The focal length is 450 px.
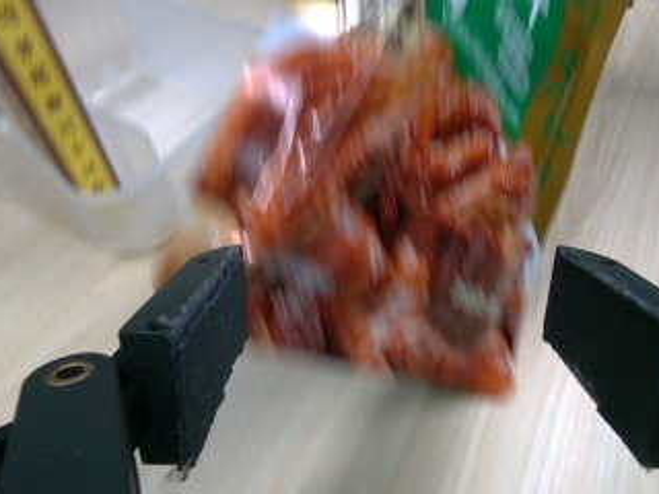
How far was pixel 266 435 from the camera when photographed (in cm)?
18.2

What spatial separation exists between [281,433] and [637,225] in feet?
0.740

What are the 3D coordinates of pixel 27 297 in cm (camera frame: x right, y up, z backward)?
(-14.5, -2.4, -22.4)

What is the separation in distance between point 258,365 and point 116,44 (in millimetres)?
255

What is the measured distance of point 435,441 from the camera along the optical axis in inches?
7.03

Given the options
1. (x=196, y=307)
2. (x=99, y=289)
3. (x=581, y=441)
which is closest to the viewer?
(x=196, y=307)

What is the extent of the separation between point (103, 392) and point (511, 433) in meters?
0.167

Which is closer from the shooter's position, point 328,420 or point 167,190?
point 328,420

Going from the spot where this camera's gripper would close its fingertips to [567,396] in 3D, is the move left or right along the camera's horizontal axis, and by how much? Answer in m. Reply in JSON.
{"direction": "right", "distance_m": 0.087}

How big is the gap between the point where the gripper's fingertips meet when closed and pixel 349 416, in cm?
9.7

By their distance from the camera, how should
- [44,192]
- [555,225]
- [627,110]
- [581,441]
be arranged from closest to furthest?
[581,441]
[44,192]
[555,225]
[627,110]

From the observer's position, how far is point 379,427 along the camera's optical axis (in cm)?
18.3

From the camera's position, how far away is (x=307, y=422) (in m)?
0.185

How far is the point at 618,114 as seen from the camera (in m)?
0.310

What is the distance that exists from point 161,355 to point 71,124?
0.171m

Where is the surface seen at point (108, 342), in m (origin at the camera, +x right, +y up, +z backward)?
(-0.100, -0.043, -0.209)

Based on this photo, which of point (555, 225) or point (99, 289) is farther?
point (555, 225)

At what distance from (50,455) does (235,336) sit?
0.147 ft

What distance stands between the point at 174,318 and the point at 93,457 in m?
0.024

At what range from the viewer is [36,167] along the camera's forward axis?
18.1cm

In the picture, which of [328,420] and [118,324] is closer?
[328,420]

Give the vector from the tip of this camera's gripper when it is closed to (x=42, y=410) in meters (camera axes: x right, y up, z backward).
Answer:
(-0.055, -0.014, 0.052)

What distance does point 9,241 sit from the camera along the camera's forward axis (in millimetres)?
246

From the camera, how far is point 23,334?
212mm

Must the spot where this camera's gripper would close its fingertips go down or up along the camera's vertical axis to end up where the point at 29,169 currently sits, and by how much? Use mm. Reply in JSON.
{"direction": "up", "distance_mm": 39}

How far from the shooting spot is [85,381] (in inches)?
2.63

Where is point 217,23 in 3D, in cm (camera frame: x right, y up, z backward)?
(-6.9, 13.9, -28.1)
